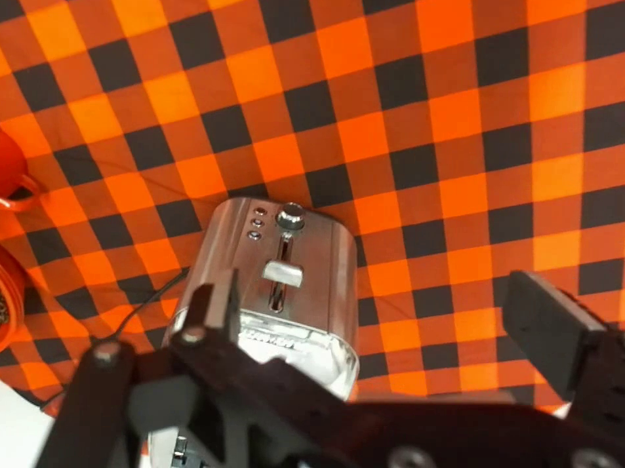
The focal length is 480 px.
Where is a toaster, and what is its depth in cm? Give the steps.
Pixel: (288, 249)
Endpoints: (195, 261), (356, 313)
Span in pixels = √((356 − 195)² + (313 − 261)²) = 169 px
True span ≈ 13.5 cm
Distance from the camera = focal length × true span / span in pixels = 480 × 13.5 / 169 = 38.3 cm
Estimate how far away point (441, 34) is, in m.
0.38
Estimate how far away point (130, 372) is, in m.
0.10
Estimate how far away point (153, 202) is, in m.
0.49
